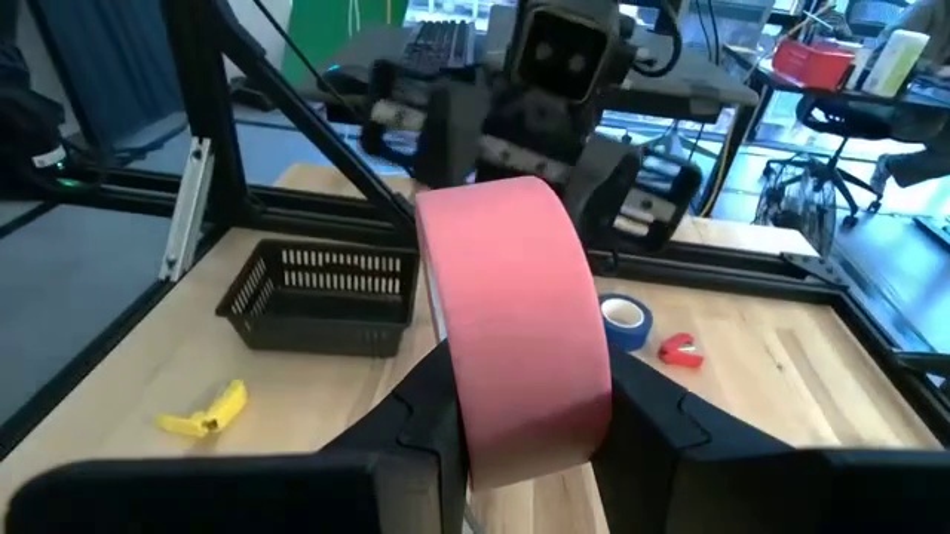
Query: Give me the width of the pink tape roll, please.
Result: About 1.0 inches.
Query: Could you tell me how long the pink tape roll is in the real world?
Result: About 2.2 inches.
Query: Say the depth of the pink tape roll.
Result: About 3.1 inches.
